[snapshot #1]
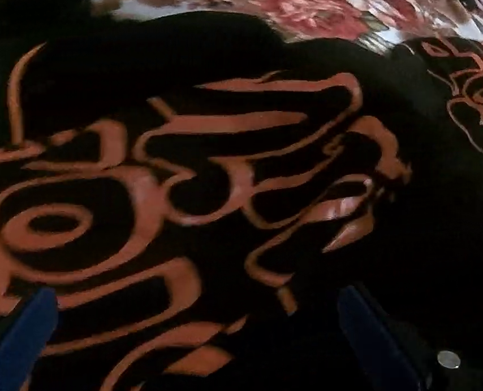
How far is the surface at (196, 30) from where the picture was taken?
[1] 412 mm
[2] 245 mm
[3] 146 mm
2
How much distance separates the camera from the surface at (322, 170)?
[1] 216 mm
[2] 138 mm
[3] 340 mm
1
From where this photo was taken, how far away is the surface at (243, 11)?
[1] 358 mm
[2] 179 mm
1
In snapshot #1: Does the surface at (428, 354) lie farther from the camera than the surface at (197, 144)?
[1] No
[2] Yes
1
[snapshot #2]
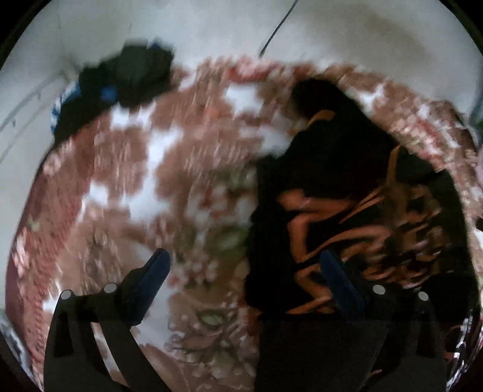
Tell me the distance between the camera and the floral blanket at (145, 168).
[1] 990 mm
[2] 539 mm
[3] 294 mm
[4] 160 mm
3
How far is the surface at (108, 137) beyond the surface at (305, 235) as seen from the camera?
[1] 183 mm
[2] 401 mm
1
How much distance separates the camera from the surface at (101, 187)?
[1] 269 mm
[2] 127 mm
1
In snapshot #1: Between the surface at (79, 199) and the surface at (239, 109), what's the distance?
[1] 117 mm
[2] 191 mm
1
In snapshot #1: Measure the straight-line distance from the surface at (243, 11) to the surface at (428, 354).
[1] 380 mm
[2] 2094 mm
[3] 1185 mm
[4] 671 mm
1
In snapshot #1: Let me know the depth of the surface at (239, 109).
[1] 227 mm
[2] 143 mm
1
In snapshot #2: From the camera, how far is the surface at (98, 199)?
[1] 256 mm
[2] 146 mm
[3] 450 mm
1
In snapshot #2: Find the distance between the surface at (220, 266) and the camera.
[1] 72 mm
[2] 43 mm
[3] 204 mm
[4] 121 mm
3
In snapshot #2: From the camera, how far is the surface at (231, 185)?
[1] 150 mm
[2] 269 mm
2
